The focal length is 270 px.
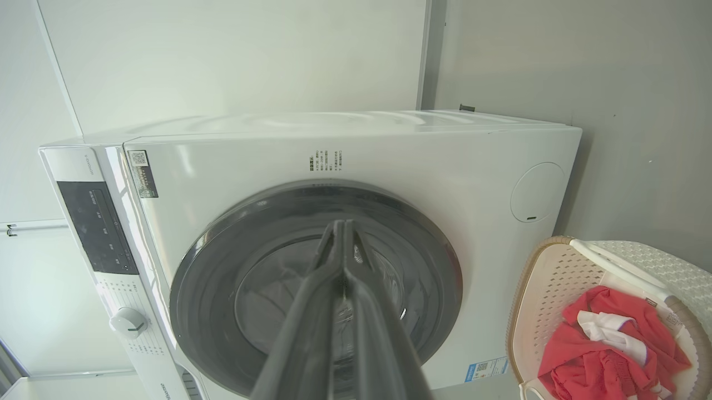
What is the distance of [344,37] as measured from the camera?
0.850 m

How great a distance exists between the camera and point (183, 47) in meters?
0.784

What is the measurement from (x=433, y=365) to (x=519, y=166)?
45.9cm

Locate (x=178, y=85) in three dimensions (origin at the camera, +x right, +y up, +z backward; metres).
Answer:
(-0.541, 0.417, -0.825)

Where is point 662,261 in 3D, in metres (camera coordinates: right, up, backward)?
(0.354, -0.046, -0.302)

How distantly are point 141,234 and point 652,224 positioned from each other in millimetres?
766

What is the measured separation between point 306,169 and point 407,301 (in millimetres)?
299

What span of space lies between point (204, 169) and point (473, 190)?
16.19 inches

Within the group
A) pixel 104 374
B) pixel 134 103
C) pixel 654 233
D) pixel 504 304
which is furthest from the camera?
pixel 104 374

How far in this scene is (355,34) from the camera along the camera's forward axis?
0.851 m

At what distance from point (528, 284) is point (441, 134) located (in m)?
0.281

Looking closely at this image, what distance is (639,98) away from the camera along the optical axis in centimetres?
37.9

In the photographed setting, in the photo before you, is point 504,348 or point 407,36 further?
point 407,36

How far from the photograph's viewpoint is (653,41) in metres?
0.350

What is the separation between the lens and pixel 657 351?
34.2 centimetres

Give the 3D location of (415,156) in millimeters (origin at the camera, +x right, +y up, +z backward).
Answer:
(89, 100, -419)

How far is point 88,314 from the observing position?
3.426ft

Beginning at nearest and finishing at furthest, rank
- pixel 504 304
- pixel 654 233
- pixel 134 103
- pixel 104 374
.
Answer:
pixel 654 233, pixel 504 304, pixel 134 103, pixel 104 374

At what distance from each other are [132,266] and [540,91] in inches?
33.50

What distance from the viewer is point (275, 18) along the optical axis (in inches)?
31.39

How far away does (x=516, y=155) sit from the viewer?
44.1 cm

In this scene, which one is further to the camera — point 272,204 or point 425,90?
point 425,90

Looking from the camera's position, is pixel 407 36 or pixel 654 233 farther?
pixel 407 36
